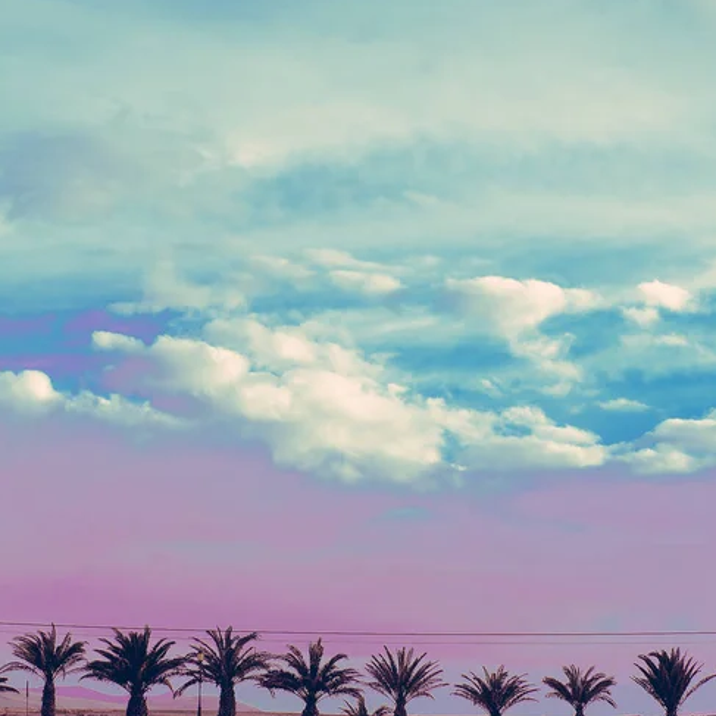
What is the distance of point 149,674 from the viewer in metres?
57.0

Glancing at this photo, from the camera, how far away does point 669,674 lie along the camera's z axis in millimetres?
59646

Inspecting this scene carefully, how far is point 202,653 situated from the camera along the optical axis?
193ft

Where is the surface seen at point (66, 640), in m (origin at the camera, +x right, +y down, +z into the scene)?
(-13.46, 13.07, 57.91)

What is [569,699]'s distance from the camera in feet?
199

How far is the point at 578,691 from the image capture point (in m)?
60.6

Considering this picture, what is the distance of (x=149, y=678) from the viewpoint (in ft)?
187

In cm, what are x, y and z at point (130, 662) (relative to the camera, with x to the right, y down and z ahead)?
(-1037, 1386, 5694)

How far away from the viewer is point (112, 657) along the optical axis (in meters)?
57.1

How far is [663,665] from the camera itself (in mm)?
59932

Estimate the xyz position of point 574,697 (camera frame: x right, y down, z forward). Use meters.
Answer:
(10.51, 16.52, 60.62)

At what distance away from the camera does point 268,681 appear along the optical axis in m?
58.8
